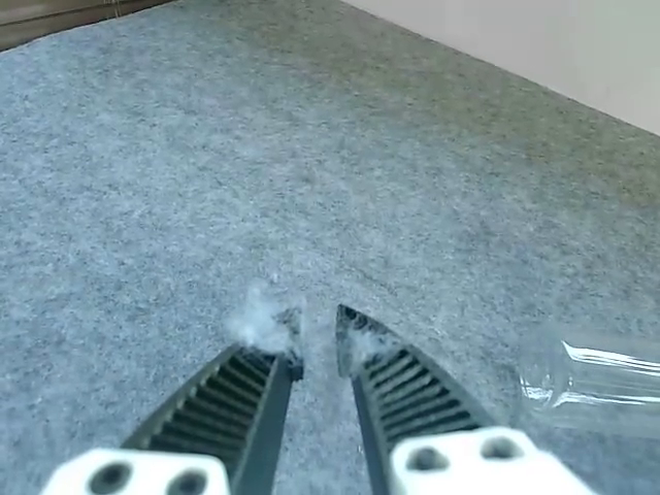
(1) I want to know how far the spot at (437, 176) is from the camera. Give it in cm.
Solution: approximately 32.4 centimetres
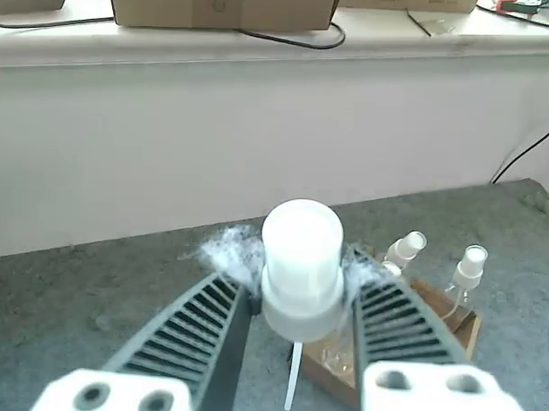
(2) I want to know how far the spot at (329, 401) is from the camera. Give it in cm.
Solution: approximately 39.9 centimetres
